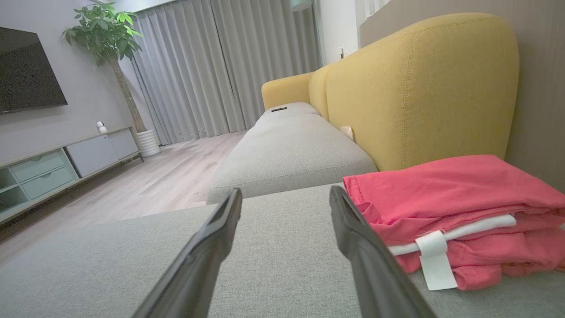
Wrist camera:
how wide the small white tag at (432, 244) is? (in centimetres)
To grasp the small white tag at (432, 244), the gripper must open about 2.5 cm.
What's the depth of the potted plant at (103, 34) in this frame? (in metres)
The potted plant at (103, 34) appears at a camera distance of 2.568 m.
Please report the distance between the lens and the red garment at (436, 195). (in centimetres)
From the viewpoint of this photo, the red garment at (436, 195) is 24.3 cm away.
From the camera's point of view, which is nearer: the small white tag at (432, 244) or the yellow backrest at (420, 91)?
Of the small white tag at (432, 244) and the yellow backrest at (420, 91), the camera is closer to the small white tag.
